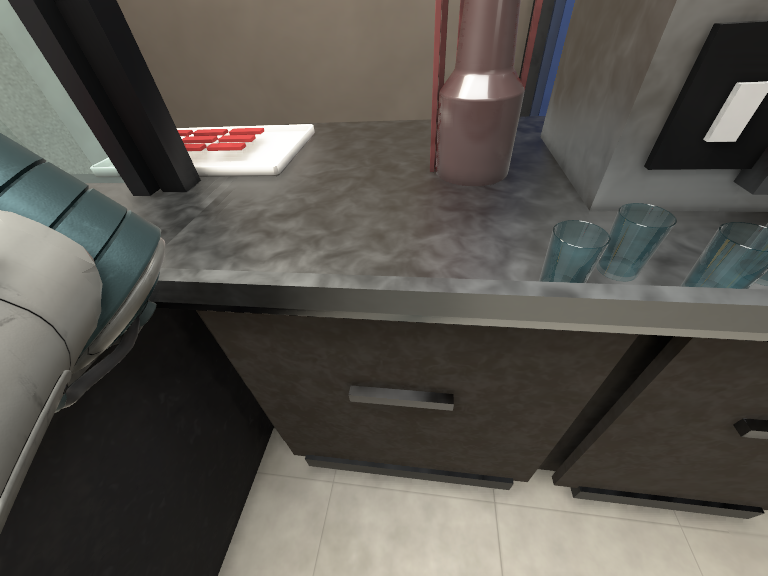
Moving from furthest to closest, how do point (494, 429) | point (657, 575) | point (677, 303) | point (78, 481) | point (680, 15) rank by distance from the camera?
point (657, 575) > point (494, 429) > point (78, 481) > point (680, 15) > point (677, 303)

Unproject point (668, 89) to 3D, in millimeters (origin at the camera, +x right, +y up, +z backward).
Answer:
(444, 310, -500)

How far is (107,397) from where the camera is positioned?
0.607 m

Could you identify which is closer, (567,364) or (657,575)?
(567,364)

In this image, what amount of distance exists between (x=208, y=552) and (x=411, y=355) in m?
0.879

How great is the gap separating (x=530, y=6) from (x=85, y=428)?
221.2cm

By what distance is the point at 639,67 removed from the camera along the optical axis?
50.7 centimetres

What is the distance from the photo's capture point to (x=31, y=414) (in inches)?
3.48

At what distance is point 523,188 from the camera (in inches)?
28.91

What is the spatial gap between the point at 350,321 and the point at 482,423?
1.532ft

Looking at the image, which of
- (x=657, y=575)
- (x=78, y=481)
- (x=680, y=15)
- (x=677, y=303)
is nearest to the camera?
(x=677, y=303)

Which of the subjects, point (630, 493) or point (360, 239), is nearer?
point (360, 239)

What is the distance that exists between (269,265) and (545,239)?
19.91 inches

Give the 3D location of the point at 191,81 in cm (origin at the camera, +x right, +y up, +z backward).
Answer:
(-115.7, 124.1, -192.5)

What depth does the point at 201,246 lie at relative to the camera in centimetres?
64.1

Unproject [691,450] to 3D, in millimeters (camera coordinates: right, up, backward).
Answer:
(736, -389, -767)

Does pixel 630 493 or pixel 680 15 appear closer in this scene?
pixel 680 15

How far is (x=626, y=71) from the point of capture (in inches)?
21.32

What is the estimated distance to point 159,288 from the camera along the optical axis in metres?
0.518

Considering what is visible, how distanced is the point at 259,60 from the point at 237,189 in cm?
145.5

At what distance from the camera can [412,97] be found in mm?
1835

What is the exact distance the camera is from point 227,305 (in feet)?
1.882

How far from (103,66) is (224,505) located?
117.2cm
